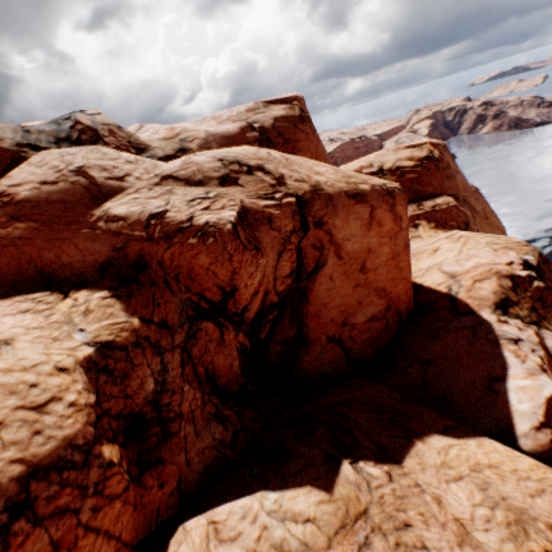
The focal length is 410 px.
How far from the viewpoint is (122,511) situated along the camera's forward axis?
10821 millimetres

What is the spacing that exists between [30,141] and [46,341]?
12.6 meters

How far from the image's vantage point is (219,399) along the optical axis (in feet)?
51.7

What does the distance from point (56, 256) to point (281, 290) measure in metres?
9.38

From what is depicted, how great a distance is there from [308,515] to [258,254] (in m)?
9.05

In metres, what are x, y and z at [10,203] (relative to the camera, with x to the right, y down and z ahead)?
(-11.16, -3.04, 16.06)

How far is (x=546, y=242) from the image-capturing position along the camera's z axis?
57643 mm

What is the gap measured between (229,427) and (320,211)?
10.6 metres

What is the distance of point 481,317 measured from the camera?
2218 cm

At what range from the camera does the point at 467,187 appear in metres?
45.0

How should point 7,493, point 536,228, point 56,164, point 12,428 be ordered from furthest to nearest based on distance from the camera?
point 536,228
point 56,164
point 12,428
point 7,493

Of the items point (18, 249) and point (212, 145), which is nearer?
point (18, 249)

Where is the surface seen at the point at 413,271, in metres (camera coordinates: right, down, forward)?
(8.87, -0.47, 27.77)

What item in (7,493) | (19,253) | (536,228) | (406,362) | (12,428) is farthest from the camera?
(536,228)

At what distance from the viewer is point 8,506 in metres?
8.46

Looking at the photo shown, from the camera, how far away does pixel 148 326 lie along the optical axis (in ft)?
48.3

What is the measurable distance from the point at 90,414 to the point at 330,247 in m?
13.2

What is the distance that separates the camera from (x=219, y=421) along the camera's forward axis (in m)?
15.0

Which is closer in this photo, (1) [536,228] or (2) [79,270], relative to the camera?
(2) [79,270]

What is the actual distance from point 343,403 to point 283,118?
19279 mm

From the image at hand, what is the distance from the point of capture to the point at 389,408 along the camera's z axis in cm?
1683

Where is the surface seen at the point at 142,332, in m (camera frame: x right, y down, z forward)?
(-4.74, 1.94, 14.39)
